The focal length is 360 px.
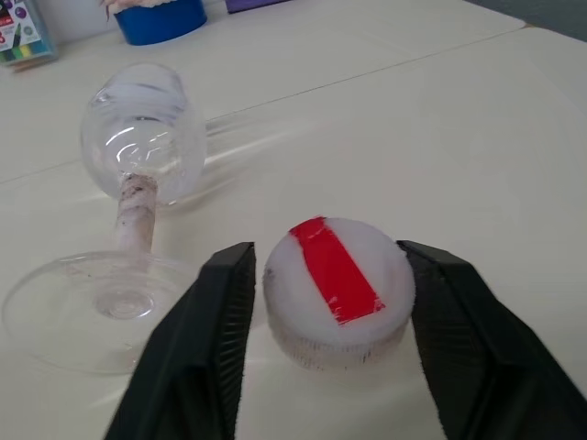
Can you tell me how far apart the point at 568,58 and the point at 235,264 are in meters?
0.30

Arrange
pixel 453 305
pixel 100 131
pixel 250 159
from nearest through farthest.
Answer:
pixel 453 305 < pixel 100 131 < pixel 250 159

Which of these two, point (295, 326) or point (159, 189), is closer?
point (295, 326)

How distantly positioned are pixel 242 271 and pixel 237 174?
0.16 metres

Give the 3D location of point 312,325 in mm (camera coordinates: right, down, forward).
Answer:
(5, 23, 79)

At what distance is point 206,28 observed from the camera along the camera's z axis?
0.50 m

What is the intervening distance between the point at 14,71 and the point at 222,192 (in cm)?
50.1

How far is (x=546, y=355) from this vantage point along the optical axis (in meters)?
0.06

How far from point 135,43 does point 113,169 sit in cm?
39.0

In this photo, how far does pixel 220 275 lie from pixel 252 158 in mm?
175

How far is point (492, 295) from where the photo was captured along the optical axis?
0.07m

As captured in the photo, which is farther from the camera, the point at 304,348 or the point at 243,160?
the point at 243,160

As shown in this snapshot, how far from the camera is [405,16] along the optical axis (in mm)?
384

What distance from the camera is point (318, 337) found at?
78 mm

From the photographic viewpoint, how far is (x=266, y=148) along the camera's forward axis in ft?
0.81

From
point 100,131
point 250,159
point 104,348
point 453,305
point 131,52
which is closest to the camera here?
point 453,305

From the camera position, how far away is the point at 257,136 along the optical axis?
0.855 ft

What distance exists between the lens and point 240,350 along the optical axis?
2.89 inches

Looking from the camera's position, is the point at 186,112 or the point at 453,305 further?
the point at 186,112

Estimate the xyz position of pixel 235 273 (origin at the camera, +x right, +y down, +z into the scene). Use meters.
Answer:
(-0.011, 0.011, 0.077)

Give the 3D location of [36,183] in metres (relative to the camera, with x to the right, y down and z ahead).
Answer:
(-0.194, -0.028, 0.274)

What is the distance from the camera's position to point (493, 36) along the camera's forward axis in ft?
1.01

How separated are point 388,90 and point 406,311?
23.2 centimetres
